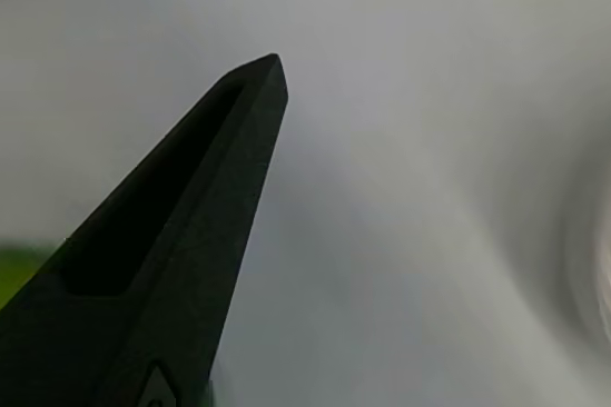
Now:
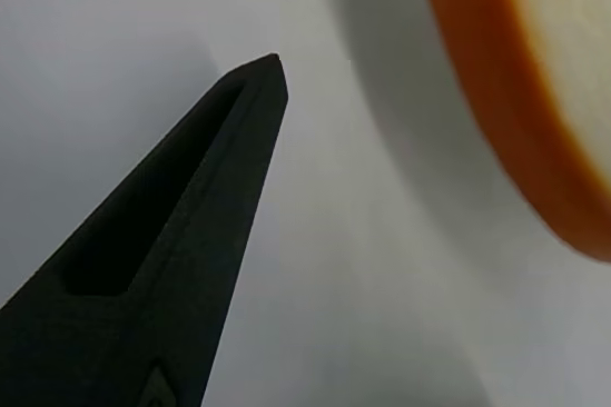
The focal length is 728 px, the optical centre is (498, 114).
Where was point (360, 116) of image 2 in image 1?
out of view
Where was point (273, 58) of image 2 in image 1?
on the gripper
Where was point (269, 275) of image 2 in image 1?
out of view
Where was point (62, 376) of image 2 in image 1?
on the gripper
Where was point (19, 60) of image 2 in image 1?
out of view
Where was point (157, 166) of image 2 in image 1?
on the gripper
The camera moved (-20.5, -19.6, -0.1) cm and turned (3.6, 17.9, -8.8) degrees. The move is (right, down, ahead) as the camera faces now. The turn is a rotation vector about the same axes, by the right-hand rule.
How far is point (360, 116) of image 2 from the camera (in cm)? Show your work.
In image 1: out of view, so can't triangulate
Estimated depth ≈ 17.3 cm
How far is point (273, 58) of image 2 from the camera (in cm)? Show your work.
In image 1: it moves with the camera, so can't triangulate
Estimated depth ≈ 12.2 cm
